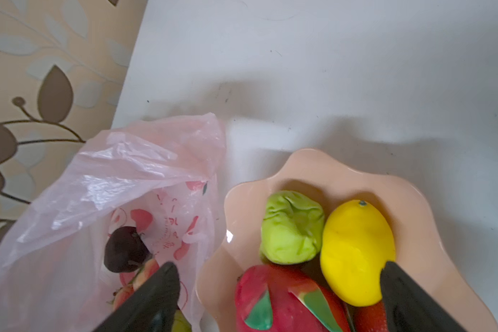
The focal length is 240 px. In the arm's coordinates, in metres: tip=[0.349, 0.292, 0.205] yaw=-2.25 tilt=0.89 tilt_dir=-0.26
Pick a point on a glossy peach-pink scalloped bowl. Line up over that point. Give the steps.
Glossy peach-pink scalloped bowl: pixel (312, 174)
Going straight down, the gripper lands at: (342, 248)
Offset right in the image: about -0.028 m
Offset up in the image: about 0.062 m
Image right, in the arm's axes = (cos(yaw), sin(yaw)) = (cos(-2.25), sin(-2.25)) = (-0.628, -0.778)
Image up, in the arm's axes = (-sin(yaw), cos(yaw)) = (0.778, -0.628)
Move = offset right * image right + offset up * image up = -0.028 * (-0.628, -0.778) + 0.062 * (0.778, -0.628) = (0.066, -0.017) m
Goal = tip + move = (0.349, 0.292) + (0.066, -0.017) = (0.415, 0.275) m
Length of the move = sqrt(0.066^2 + (-0.017)^2) = 0.068 m
Lined up to begin with (within 0.02 m)? 0.068 >= 0.02, so no
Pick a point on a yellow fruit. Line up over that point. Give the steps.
Yellow fruit: pixel (358, 249)
Going straight down, the gripper lands at: (342, 248)
Offset right in the image: about 0.012 m
Offset up in the image: about -0.001 m
Image right, in the arm's axes = (cos(yaw), sin(yaw)) = (cos(-2.25), sin(-2.25)) = (-0.628, -0.778)
Image up, in the arm's axes = (-sin(yaw), cos(yaw)) = (0.778, -0.628)
Move = offset right * image right + offset up * image up = 0.012 * (-0.628, -0.778) + (-0.001) * (0.778, -0.628) = (-0.008, -0.009) m
Goal = tip + move = (0.349, 0.292) + (-0.008, -0.009) = (0.341, 0.283) m
Length of the move = sqrt((-0.008)^2 + (-0.009)^2) = 0.012 m
Lined up to begin with (within 0.02 m)? 0.012 < 0.02, so yes
